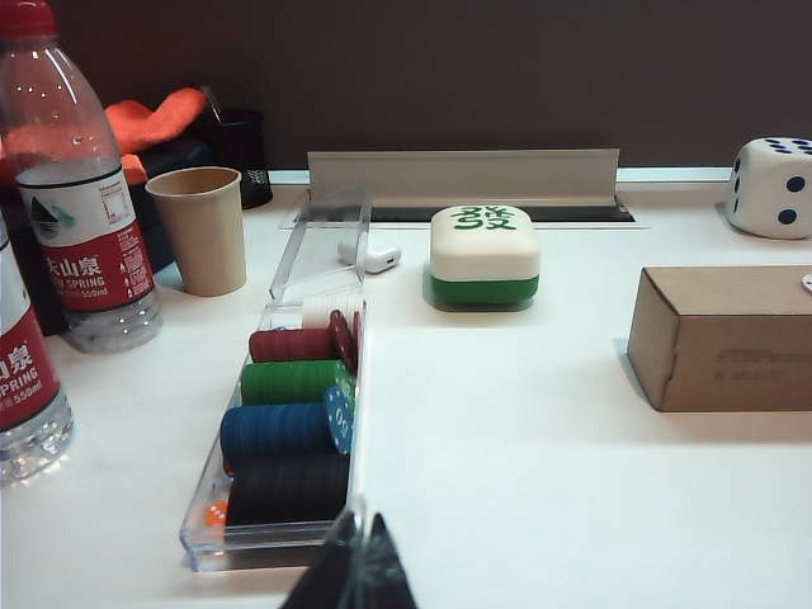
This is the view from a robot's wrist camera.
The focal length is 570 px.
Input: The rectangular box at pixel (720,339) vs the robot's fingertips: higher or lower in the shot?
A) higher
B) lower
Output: A
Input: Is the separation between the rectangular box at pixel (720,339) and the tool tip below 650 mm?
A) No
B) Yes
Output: B
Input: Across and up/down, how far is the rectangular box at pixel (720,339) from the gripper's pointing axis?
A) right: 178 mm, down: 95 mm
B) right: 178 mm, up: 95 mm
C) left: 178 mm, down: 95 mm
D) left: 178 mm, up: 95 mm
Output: A
